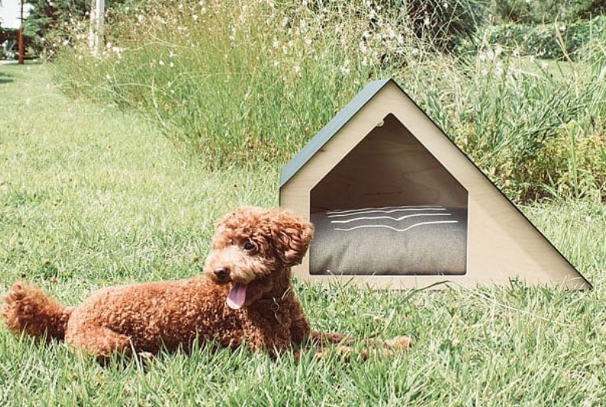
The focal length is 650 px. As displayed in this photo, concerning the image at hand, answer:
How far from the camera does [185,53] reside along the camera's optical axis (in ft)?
16.6

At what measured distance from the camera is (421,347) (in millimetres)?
1759

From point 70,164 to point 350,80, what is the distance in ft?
6.41

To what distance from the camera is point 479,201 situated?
2.25 m

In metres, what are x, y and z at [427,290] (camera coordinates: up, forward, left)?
(-0.30, 2.27, -0.43)

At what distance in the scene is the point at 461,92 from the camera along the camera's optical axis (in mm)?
3947

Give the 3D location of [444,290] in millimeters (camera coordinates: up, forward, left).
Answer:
(-303, 2271, -493)

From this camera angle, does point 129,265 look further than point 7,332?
Yes

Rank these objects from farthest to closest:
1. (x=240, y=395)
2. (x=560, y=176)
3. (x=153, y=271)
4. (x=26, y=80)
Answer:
(x=26, y=80) > (x=560, y=176) > (x=153, y=271) > (x=240, y=395)

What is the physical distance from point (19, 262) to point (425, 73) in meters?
2.92

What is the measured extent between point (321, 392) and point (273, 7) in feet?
12.5

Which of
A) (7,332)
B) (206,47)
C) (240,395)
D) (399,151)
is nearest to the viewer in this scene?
(240,395)

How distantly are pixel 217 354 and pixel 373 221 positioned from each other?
1.02m

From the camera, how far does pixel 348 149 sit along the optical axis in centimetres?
221

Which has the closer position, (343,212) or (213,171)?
(343,212)

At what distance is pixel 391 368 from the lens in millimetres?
1554

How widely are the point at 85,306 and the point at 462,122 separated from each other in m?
2.73

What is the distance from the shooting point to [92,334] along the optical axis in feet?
5.19

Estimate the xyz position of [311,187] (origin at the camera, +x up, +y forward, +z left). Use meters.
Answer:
(0.05, 2.21, -0.03)

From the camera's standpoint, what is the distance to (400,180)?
309cm

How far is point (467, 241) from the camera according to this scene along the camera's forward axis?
2.35 m

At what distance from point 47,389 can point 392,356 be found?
2.71 feet

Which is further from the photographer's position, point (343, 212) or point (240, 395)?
point (343, 212)
